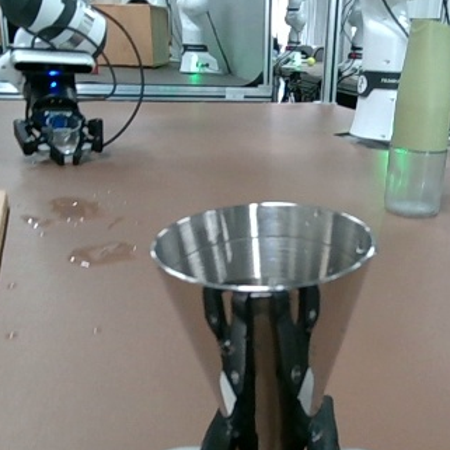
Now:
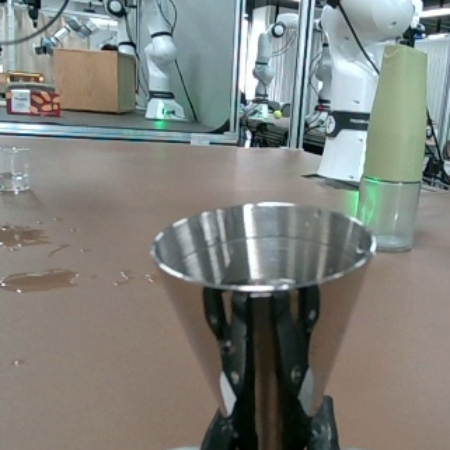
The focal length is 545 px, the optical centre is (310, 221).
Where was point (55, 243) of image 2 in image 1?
[112, 216]
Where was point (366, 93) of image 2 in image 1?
[397, 52]
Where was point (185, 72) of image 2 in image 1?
[218, 23]
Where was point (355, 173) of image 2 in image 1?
[386, 132]
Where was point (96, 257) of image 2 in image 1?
[149, 229]
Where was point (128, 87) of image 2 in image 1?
[161, 40]
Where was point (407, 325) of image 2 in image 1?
[427, 293]
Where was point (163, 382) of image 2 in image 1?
hidden
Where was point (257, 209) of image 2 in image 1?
moved
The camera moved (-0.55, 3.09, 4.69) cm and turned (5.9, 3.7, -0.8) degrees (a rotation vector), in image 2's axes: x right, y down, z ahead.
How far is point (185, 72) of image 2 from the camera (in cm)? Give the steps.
In image 1: (218, 23)
Lens distortion: small
Corrected for the turn = (218, 23) rotated by (-5.9, -3.7, 0.8) degrees = (187, 81)
Disparity in y = 81 - 72 = 9 px, too small to triangulate
Depth by eye ≈ 276.6 cm
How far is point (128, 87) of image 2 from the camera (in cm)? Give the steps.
In image 1: (161, 40)
Lens distortion: small
Corrected for the turn = (161, 40) rotated by (-5.9, -3.7, 0.8) degrees = (129, 95)
Disparity in y = 95 - 87 = 8 px, too small to triangulate
Depth by eye ≈ 305.2 cm
